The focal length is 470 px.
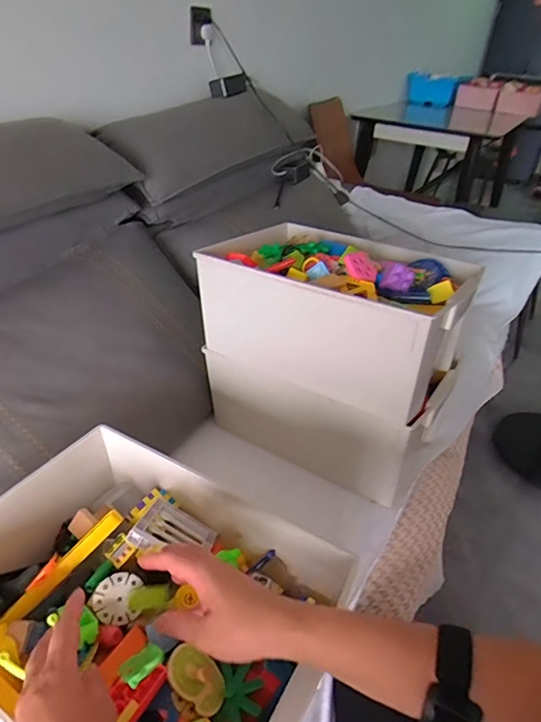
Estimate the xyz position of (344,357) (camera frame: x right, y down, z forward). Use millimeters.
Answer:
(106, -5, 679)

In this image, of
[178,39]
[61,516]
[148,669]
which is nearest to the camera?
[148,669]

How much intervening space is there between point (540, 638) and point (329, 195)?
48.87 inches

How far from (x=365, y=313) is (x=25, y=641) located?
1.717 ft

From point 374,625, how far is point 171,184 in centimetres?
96.6

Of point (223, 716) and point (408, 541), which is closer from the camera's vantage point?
point (223, 716)

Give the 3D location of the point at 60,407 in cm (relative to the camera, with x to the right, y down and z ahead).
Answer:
(-31.4, 7.0, 70.7)

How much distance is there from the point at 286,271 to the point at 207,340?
193 mm

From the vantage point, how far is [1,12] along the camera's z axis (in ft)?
4.219

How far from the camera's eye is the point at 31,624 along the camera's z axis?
1.583 ft

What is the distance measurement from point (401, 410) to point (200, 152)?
86.1 centimetres

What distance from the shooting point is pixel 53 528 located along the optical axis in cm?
63.2

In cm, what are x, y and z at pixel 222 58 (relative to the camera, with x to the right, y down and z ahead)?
(-12.8, -80.3, 125.9)

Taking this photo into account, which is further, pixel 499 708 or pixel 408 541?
pixel 408 541

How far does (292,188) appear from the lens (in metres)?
1.367

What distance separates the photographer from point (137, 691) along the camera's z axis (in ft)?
1.427

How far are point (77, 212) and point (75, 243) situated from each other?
0.205 ft

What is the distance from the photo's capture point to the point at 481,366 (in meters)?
1.226

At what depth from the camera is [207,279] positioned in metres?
0.760

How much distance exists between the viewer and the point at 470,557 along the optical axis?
1.183 m

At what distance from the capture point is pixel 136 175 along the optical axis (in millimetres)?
953

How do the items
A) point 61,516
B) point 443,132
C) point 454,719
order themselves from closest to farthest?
point 454,719 → point 61,516 → point 443,132

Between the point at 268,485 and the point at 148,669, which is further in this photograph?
the point at 268,485
